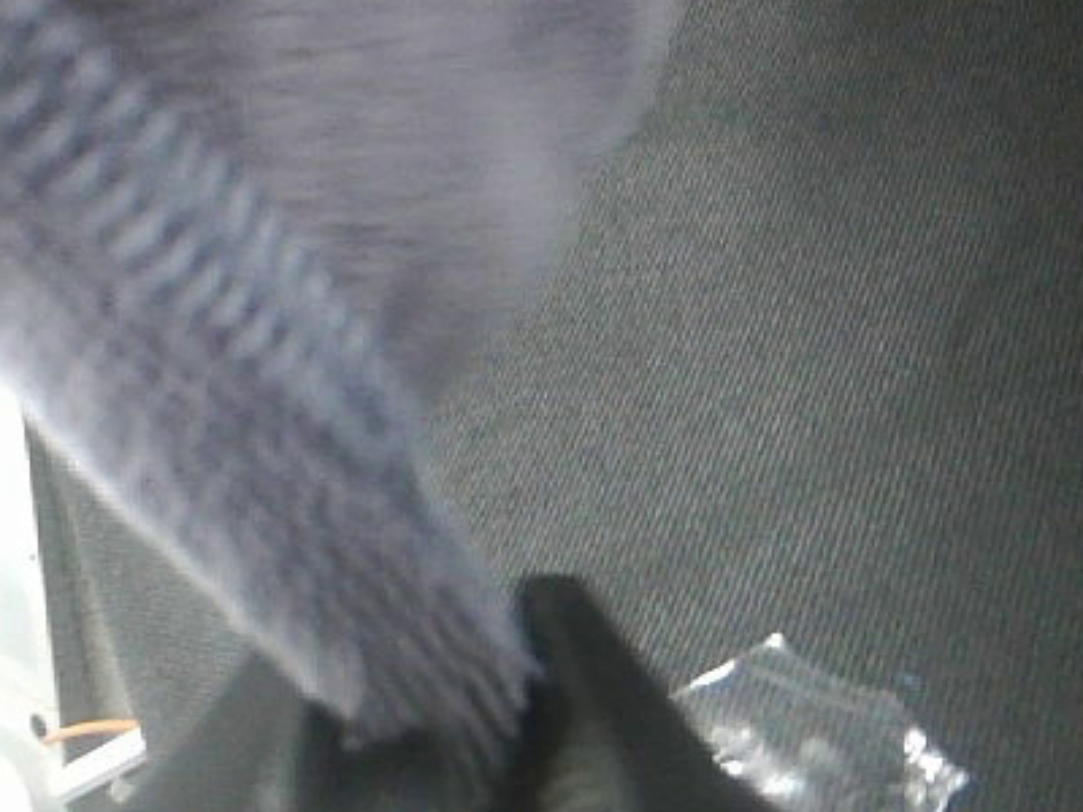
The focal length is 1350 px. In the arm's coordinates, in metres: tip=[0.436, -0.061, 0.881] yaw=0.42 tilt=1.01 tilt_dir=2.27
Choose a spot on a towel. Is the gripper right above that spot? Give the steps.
Towel: at (106, 50)
Spot straight below the gripper: (430, 677)
Gap right in the image ≈ -0.003 m
Gap up in the image ≈ 0.029 m
Image right, in the arm's axes = (cos(yaw), sin(yaw)) = (cos(0.42), sin(0.42)) = (0.913, 0.408)
Image up, in the arm's axes = (-sin(yaw), cos(yaw)) = (-0.408, 0.913)
Move = gap right × image right + gap up × image up = -0.003 × (0.913, 0.408) + 0.029 × (-0.408, 0.913) = (-0.015, 0.025) m
Target = tip + move = (0.436, -0.061) + (-0.015, 0.025) = (0.421, -0.036) m
Length of the move = √((-0.015)² + 0.025²) = 0.029 m
Lined up (within 0.02 m)? 0.029 ≥ 0.02, so no
